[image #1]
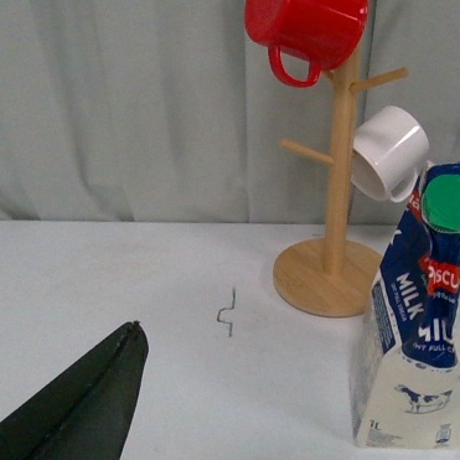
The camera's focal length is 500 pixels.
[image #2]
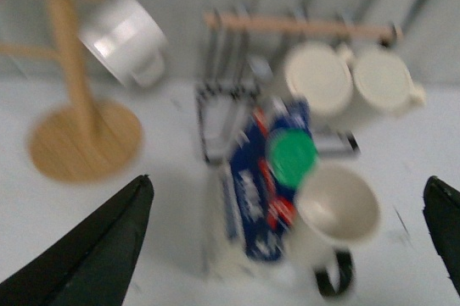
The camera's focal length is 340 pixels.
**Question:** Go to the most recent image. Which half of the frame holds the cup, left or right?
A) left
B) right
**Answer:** A

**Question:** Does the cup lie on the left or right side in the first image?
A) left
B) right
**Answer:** B

